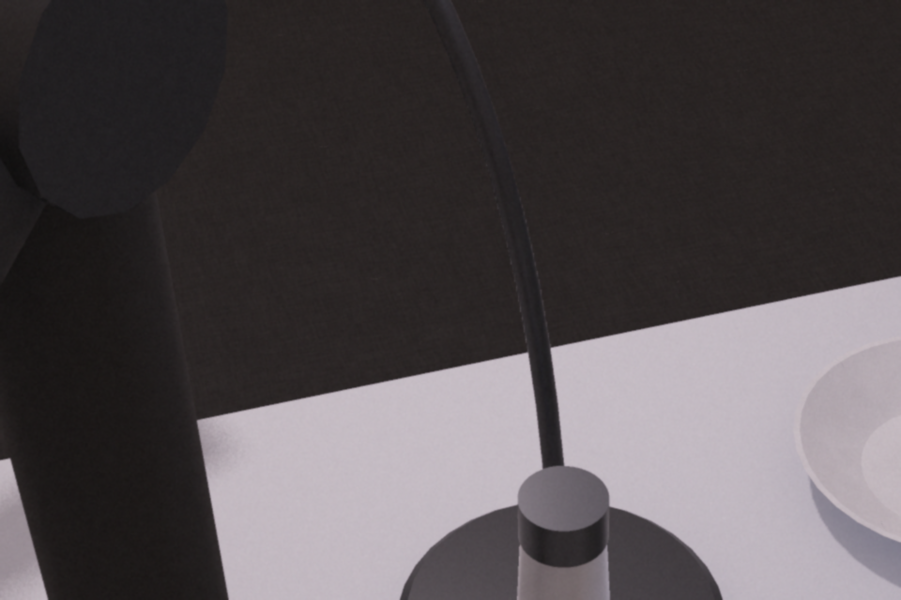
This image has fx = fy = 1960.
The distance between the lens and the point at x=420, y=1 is 2633 millimeters.
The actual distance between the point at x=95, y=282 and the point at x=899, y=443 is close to 607 millimeters.
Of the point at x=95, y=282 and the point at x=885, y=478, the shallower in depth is the point at x=95, y=282.
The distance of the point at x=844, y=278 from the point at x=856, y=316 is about 1100 millimeters.
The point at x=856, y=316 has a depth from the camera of 1061 millimeters.
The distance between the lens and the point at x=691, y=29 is 2552 millimeters.
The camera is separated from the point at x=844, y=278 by 2140 millimeters.
